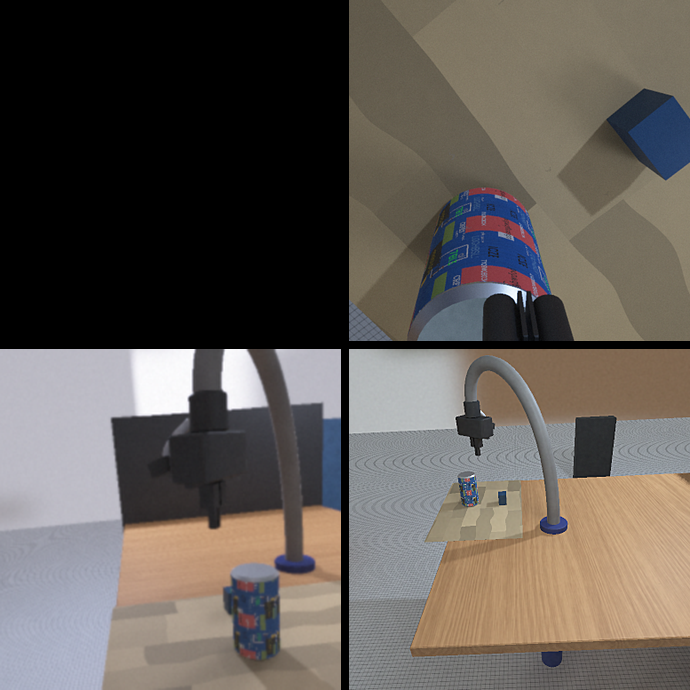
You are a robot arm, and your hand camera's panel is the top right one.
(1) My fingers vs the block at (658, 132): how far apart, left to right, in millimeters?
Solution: It's 86 millimeters right.
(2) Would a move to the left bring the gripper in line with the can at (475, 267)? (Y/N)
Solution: Y
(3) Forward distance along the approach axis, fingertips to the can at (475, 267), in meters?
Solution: Roughly 0.071 meters.
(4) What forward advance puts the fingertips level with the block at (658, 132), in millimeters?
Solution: I'd say 137 millimeters.
